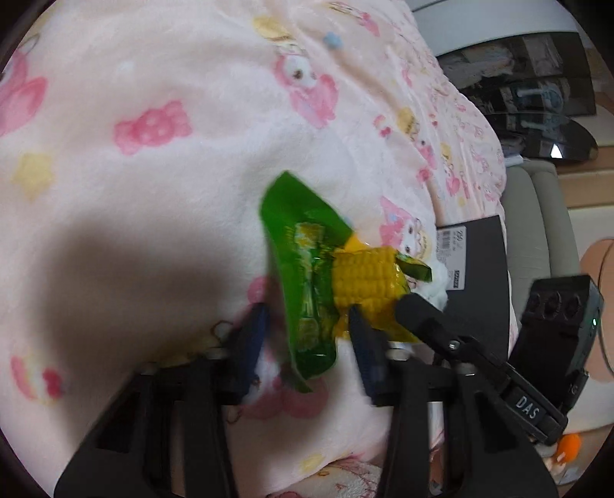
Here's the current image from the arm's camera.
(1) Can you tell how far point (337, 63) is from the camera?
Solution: 0.159 meters
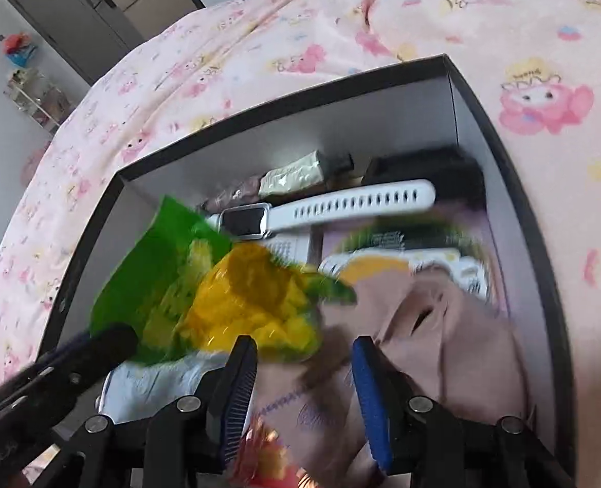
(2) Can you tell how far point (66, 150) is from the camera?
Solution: 0.804 meters
